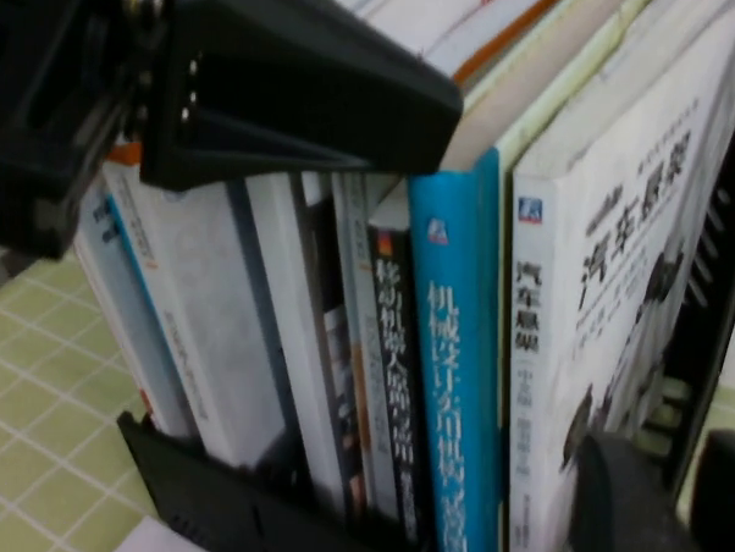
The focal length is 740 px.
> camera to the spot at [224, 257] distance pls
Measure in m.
Depth: 0.305 meters.
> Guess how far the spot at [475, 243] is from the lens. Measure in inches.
Roughly 8.0 inches from the viewpoint.
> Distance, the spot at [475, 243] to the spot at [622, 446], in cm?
Roughly 10.3 centimeters.
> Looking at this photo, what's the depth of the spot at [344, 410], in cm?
Depth: 33.0 centimeters.
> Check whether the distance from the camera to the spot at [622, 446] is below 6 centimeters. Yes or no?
No.
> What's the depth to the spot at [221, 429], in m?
It's 0.339 meters away.
